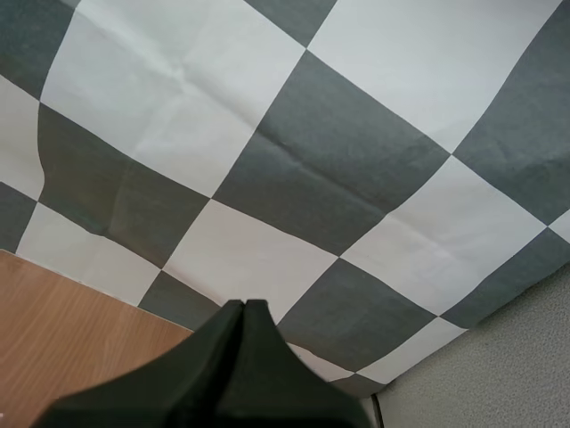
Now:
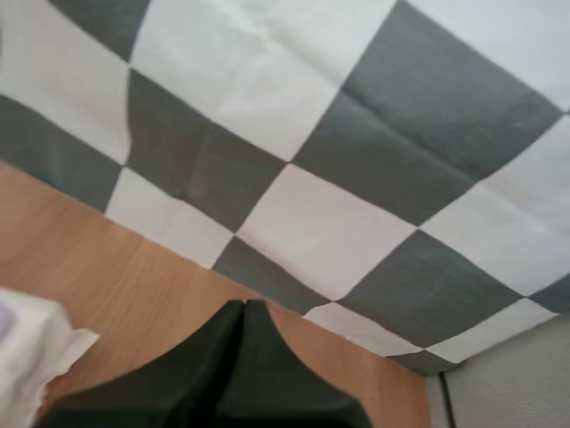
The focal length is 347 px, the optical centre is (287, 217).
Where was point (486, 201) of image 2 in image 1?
[396, 230]
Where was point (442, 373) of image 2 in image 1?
[374, 394]
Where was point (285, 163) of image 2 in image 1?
[207, 199]
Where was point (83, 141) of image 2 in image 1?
out of view
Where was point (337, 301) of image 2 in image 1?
hidden
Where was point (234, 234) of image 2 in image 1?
[161, 270]
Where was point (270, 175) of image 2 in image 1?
[193, 210]
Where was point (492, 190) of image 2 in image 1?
[399, 221]
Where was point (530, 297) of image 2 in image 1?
[442, 316]
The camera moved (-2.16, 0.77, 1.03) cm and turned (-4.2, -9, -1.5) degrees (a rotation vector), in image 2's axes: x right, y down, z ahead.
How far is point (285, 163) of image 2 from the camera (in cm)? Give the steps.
In image 1: (207, 199)
Lens distortion: small
With the camera's turn undone = (207, 199) rotated by (4.2, 9, 1.5) degrees = (263, 173)
Parallax in x = 263 − 285 = -22 px
Pixels from centre = 263 − 287 = -24 px
Depth = (focal length × move right − pixels from centre × move ahead) / parallax = (347 × (-2.16) − (-24) × 1.03) / (-22) = (-749.52 − (-24.72)) / (-22) = -724.8 / (-22) = 32.9 cm
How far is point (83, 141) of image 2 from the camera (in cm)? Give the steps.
In image 1: out of view, so can't triangulate
Depth ≈ 39.2 cm
